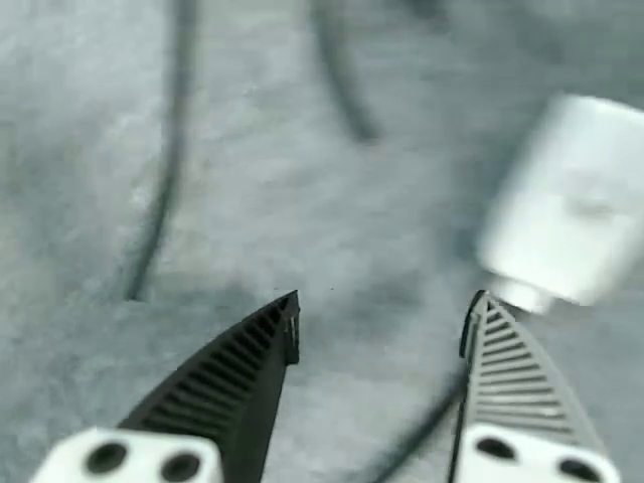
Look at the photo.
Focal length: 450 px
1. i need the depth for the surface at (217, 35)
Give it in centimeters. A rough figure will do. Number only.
13
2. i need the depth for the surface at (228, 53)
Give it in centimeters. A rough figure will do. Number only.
14
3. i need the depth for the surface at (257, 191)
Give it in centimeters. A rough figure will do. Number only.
14
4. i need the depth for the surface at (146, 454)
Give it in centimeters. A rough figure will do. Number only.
7
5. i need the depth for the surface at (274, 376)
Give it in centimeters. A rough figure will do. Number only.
11
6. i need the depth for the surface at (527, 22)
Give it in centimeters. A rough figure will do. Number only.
12
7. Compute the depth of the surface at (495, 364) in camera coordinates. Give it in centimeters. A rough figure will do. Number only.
9
